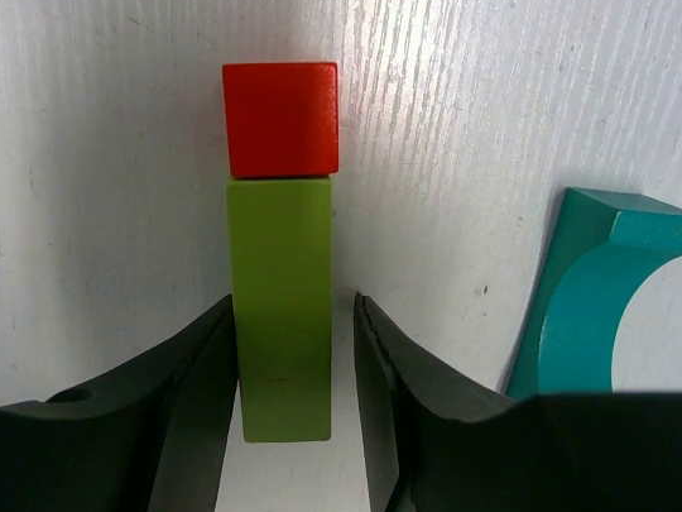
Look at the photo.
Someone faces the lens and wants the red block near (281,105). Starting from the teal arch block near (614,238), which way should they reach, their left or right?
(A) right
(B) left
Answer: (A)
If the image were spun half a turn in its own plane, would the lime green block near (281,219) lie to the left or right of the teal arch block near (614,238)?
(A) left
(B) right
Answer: (B)
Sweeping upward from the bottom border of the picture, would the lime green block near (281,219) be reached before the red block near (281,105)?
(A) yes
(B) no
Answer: (A)
